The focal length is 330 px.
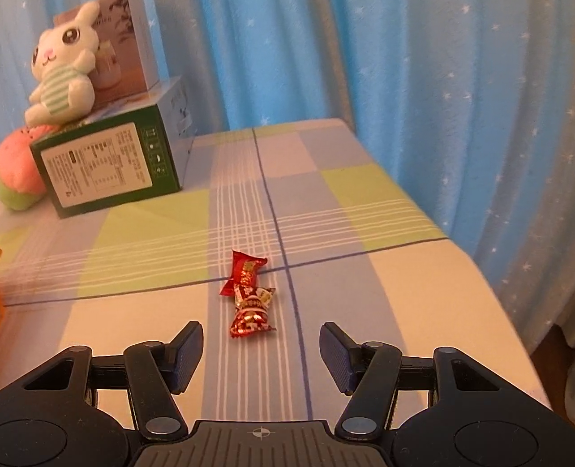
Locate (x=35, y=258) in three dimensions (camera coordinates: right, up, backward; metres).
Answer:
(-0.331, -0.029, -0.351)

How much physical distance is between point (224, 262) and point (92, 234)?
200mm

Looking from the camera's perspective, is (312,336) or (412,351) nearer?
(412,351)

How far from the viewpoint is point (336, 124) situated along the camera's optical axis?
600 mm

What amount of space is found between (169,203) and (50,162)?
0.19 m

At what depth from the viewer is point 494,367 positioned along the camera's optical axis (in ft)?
0.65

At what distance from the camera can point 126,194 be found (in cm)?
42.3

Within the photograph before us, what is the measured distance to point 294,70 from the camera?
0.65m

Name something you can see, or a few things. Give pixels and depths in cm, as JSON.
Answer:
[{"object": "candies", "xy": [249, 296], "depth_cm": 25.8}, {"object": "checked cloth", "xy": [351, 207], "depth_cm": 37.0}]

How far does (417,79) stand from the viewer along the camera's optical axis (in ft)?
2.01

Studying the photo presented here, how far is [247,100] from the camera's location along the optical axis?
711 millimetres

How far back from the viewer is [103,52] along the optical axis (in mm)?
416

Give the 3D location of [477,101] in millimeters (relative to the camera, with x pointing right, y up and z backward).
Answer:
(398, 276, -578)

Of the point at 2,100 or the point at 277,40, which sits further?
the point at 2,100

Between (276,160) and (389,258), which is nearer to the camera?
(389,258)

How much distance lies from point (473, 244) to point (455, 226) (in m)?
0.12

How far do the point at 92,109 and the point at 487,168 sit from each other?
0.82 metres

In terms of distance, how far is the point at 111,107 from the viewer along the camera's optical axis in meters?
0.41
